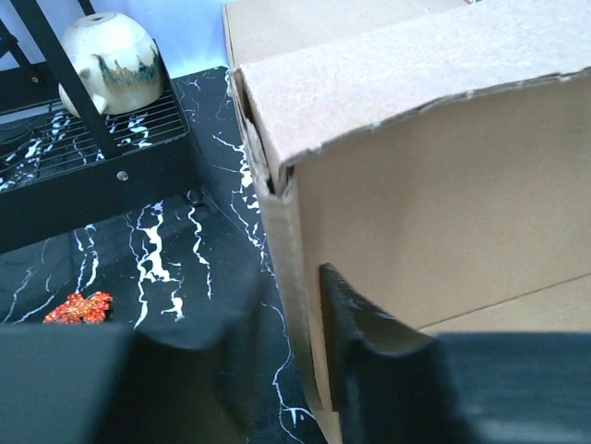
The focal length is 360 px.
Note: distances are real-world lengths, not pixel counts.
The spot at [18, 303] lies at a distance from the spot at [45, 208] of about 3.2 inches.
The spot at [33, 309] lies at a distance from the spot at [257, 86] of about 11.3 inches.
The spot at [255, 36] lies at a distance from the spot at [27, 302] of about 13.1 inches.
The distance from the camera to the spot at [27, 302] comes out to 11.1 inches.
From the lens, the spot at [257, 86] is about 3.7 inches away.
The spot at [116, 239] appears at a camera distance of 12.3 inches.
